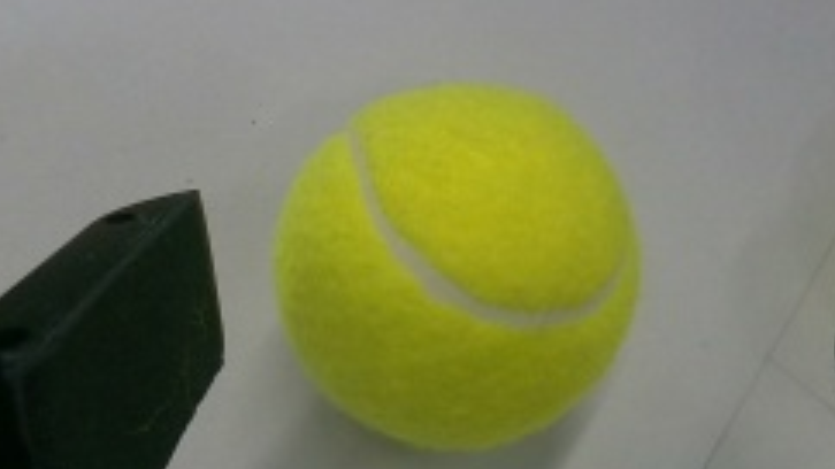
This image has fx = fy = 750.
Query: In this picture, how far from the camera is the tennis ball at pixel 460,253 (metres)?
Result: 0.110 metres, roughly.
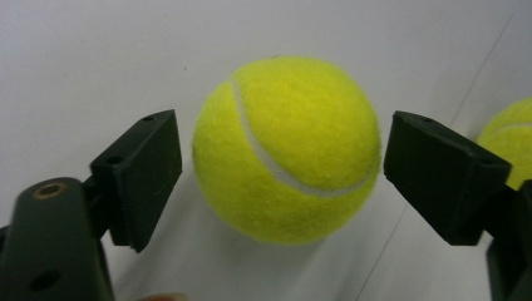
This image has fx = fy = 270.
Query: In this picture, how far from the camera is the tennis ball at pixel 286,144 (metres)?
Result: 0.070 metres, roughly.
